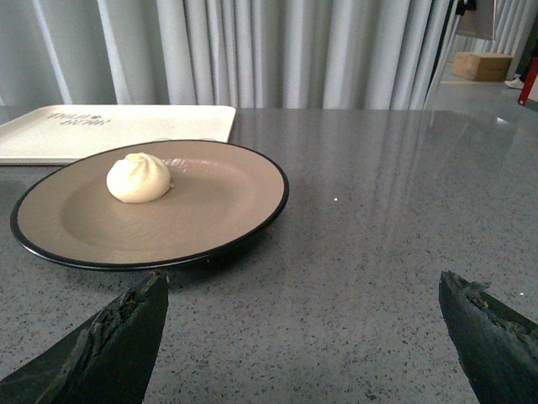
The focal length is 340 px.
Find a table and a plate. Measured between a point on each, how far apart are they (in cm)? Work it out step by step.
Table: at (378, 211), depth ≈ 35.6 cm
Plate: at (210, 211), depth ≈ 31.0 cm
Difference across the image ≈ 17.1 cm
Depth difference = 35.6 − 31.0 = 4.6 cm
Straight-line distance = √(difference across the image² + depth difference²) = √(17.1² + 4.6²) = 17.7 cm
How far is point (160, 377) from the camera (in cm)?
19.2
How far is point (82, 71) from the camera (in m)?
0.689
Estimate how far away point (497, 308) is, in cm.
8.0
